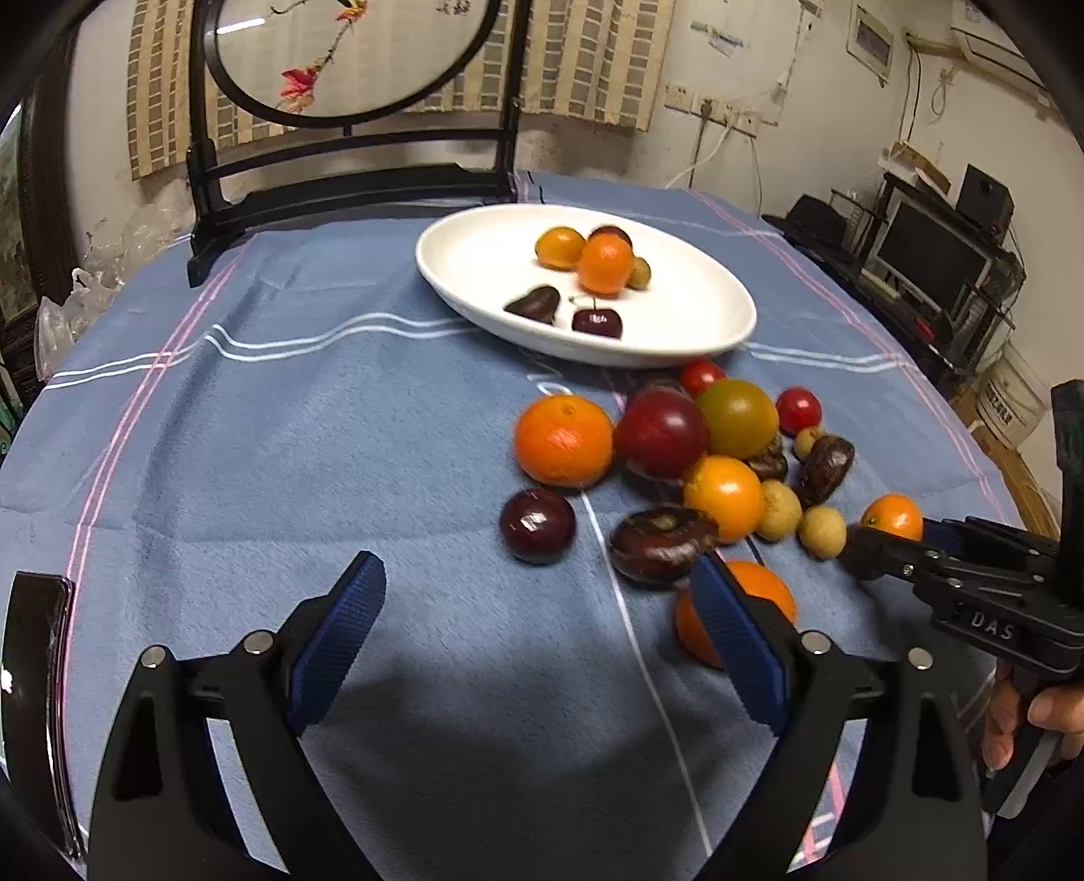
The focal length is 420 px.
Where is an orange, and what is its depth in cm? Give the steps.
Pixel: (562, 444)
Edges: (513, 441), (612, 441)
Size in the image = 612 - 513 = 99 px
True size: about 4.0 cm
Depth = focal length * true size / size in the image = 420 * 4.0 / 99 = 17.0 cm
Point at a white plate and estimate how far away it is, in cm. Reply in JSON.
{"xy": [475, 255], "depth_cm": 31.2}
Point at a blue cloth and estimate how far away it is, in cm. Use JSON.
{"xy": [525, 723], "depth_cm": 11.4}
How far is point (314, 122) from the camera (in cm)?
27.3
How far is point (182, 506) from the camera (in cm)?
14.1
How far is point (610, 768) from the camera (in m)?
0.104
